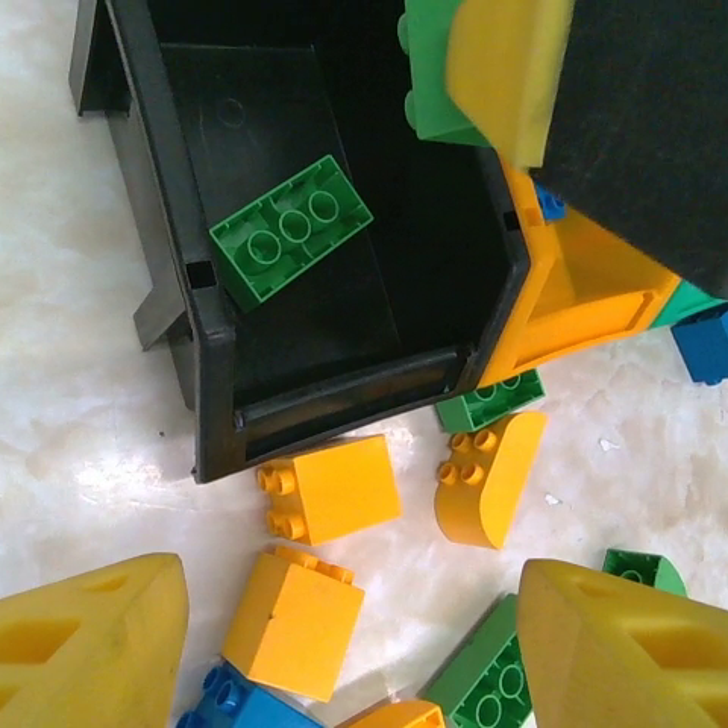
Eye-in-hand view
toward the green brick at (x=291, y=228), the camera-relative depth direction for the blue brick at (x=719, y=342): closer
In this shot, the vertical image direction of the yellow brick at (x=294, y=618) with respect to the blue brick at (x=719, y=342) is down.
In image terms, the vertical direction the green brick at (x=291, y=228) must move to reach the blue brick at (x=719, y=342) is down.
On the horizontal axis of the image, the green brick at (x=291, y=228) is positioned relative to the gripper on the left.
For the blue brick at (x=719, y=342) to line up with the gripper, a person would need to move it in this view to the left.
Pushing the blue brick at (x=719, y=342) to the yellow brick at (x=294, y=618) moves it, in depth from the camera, closer
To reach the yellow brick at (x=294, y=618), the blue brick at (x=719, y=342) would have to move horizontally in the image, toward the left.
